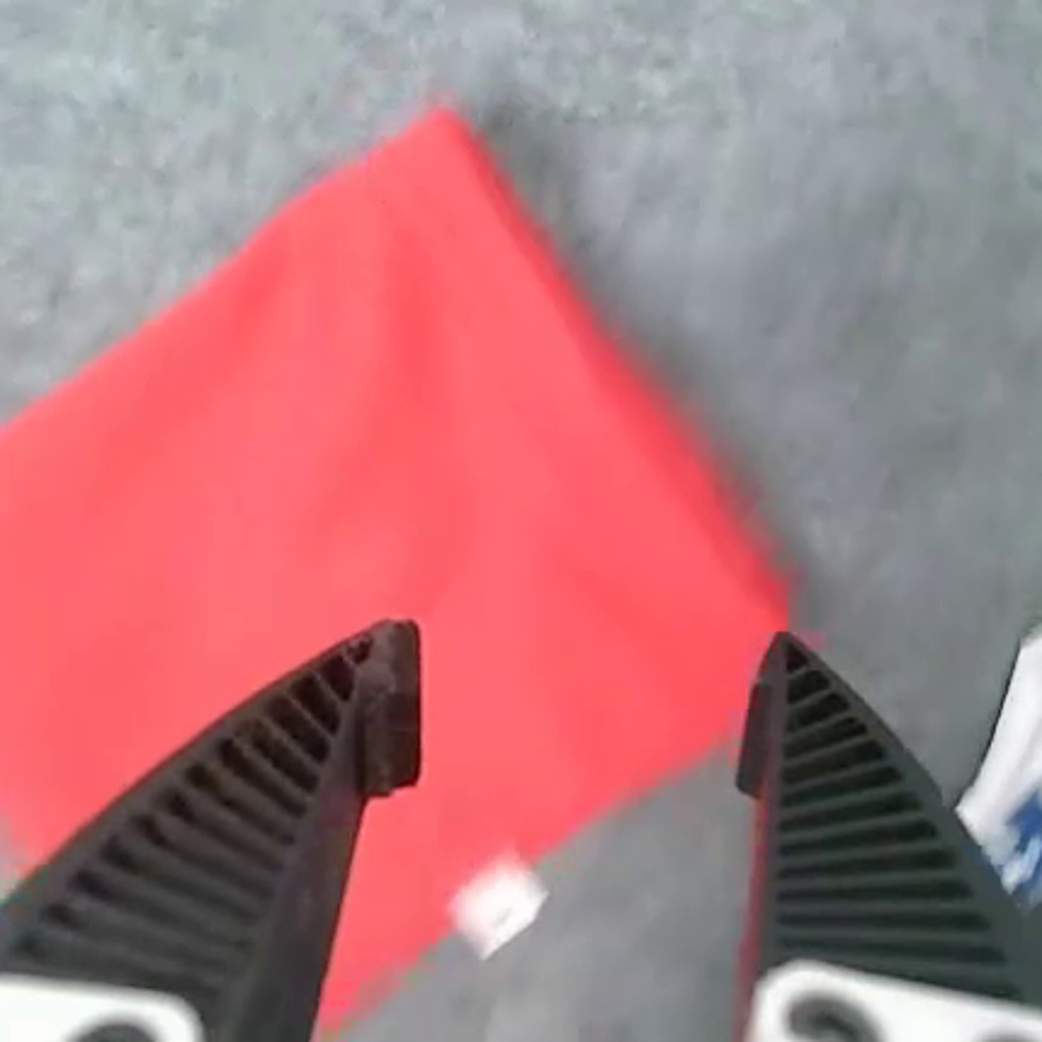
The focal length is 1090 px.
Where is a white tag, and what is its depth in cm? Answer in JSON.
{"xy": [501, 899], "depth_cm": 25.8}
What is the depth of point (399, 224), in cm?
25.0
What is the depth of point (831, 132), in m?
0.254
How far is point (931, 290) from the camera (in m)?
0.256
